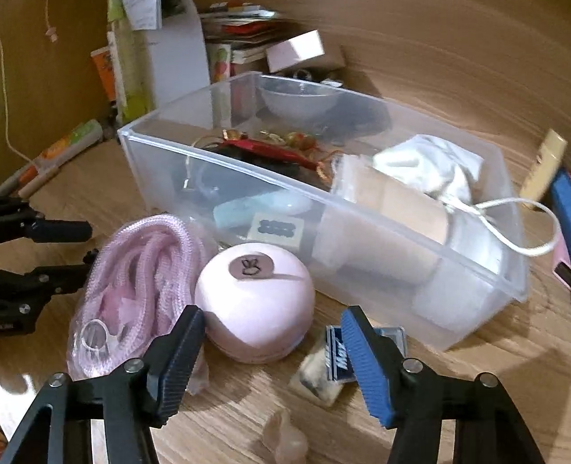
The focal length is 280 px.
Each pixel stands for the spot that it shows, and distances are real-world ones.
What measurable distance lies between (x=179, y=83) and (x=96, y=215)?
0.204 m

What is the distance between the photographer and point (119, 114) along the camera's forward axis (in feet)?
1.172

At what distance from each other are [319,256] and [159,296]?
3.56 inches

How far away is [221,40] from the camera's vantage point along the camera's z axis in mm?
257

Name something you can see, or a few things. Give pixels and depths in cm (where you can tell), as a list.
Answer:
- paper tube (392, 206): 13.1 cm
- clear bowl (298, 99)
- white cloth mask (428, 166): 15.4 cm
- pink round case (254, 300): 11.5 cm
- clear plastic box (320, 233)

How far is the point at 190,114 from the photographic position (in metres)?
0.209

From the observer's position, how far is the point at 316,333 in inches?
5.79

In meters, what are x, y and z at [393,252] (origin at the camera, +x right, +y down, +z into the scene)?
(0.045, 0.008, 0.110)

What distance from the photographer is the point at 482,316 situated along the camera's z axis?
10.3cm

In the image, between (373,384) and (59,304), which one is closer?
(373,384)

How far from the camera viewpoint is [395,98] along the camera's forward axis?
0.306 meters

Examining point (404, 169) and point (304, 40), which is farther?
point (304, 40)

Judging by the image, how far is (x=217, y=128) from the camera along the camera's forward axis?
24.5 centimetres

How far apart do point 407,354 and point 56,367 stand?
21.9 cm

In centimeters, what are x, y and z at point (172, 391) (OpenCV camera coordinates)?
(-3.3, 4.7, 6.6)

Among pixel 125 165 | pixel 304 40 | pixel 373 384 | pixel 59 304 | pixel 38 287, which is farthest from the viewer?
pixel 125 165

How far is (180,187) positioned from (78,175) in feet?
0.699

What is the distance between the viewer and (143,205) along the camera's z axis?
0.222 metres
